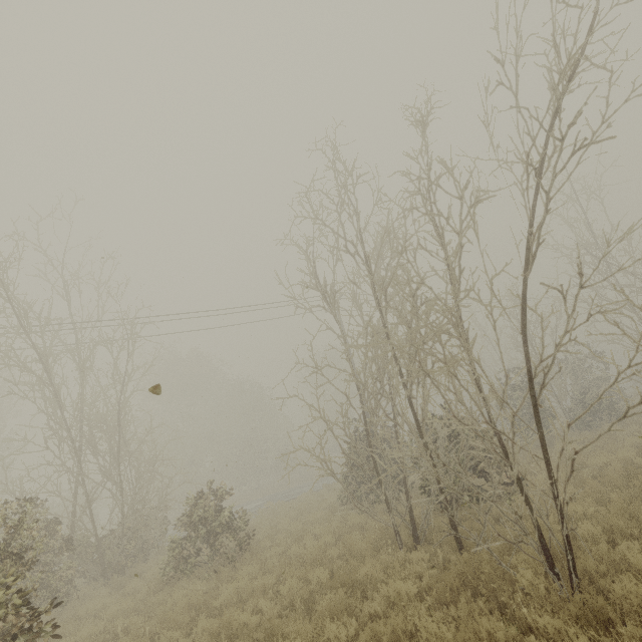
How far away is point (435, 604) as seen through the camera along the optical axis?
560 cm

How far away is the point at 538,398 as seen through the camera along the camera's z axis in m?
5.00

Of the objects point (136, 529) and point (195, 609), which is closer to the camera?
point (195, 609)

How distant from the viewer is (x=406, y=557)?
305 inches

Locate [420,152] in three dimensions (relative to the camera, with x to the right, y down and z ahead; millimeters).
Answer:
(2256, -3797, 7254)

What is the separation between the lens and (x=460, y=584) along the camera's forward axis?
5.92m

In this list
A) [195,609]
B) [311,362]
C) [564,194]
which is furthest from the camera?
[311,362]

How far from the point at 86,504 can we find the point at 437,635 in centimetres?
1518

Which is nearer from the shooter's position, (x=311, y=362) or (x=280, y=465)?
(x=280, y=465)

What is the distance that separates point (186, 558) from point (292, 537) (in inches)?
143

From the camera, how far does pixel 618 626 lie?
396cm

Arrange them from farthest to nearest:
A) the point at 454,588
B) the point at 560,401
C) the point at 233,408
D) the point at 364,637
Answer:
the point at 233,408
the point at 560,401
the point at 454,588
the point at 364,637

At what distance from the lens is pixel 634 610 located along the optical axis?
13.7 feet

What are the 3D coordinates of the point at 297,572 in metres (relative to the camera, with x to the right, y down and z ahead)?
(-0.59, 6.24, 7.97)

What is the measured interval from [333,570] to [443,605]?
134 inches

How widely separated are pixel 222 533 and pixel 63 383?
10.9 metres

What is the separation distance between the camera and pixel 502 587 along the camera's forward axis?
533cm

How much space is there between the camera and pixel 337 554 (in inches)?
352

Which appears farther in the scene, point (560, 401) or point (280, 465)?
point (280, 465)

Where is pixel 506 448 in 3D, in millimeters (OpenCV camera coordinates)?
(3299, 2280, 5723)

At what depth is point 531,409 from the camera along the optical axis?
57.6 feet

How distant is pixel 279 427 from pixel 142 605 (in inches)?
1178
